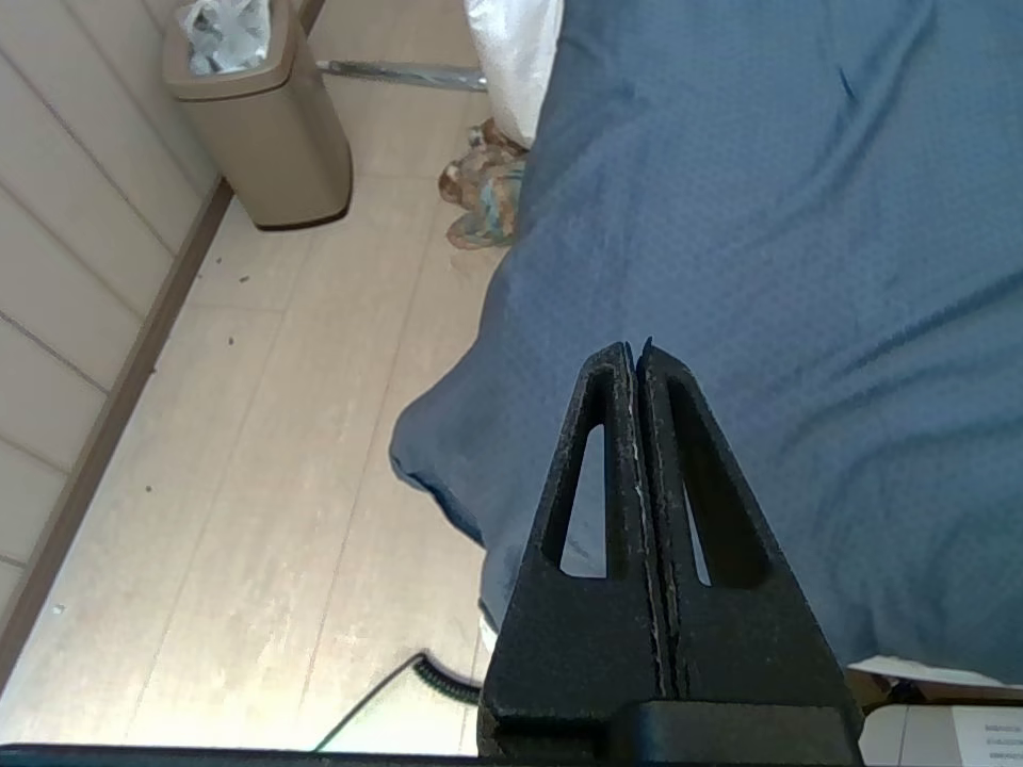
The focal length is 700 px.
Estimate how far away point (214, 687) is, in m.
1.017
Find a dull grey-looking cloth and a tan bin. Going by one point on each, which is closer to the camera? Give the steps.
Dull grey-looking cloth: at (895, 198), depth ~ 41.0 cm
Tan bin: at (260, 110), depth ~ 111.8 cm
Depths: 41.0 < 111.8
Closer to the camera: dull grey-looking cloth
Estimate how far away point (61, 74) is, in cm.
101.2
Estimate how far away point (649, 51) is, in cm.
48.5
